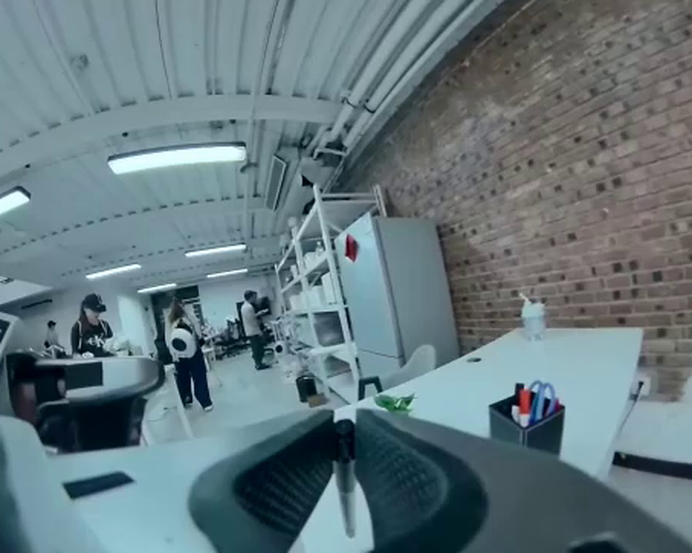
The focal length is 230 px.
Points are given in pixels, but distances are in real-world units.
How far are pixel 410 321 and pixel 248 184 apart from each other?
273.7cm

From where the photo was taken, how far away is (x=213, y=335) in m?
4.284

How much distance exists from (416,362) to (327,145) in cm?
214.9

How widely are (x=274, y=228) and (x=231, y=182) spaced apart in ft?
6.186

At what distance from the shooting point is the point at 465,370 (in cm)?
71.2

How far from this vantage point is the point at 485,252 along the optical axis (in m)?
1.285

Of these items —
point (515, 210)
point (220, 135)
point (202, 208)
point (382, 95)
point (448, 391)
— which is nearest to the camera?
point (448, 391)

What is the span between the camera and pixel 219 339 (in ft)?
14.247

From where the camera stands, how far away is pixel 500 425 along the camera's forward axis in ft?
0.908

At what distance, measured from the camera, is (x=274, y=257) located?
189.67 inches

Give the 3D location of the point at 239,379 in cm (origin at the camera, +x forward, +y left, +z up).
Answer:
(360.4, 188.6, -179.2)

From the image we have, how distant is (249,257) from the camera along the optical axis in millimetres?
4734

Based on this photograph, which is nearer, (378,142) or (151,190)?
(378,142)

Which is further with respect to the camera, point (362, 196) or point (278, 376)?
point (278, 376)

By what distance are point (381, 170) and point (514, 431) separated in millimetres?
2230

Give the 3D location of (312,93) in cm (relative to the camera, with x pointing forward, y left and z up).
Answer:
(183.4, 30.4, 168.8)

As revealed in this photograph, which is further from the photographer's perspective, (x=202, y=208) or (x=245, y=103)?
(x=202, y=208)

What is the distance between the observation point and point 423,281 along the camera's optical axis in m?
1.397

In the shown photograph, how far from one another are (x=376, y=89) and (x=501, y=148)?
107.1 centimetres

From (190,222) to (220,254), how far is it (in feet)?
3.812

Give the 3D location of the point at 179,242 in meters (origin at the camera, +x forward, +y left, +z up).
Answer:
(4.130, 3.399, 0.751)

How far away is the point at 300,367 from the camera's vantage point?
315.1 centimetres

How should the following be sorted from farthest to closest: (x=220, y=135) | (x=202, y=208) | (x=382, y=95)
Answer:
(x=202, y=208) → (x=220, y=135) → (x=382, y=95)
